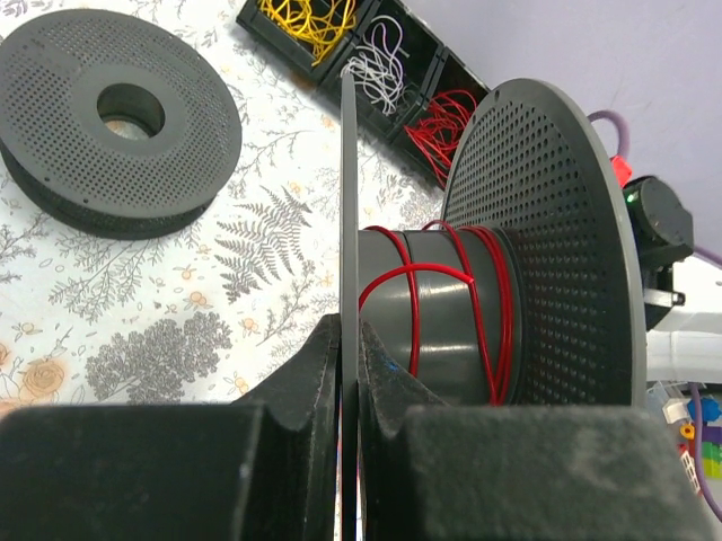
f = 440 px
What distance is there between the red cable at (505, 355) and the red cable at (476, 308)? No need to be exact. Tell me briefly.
~2 centimetres
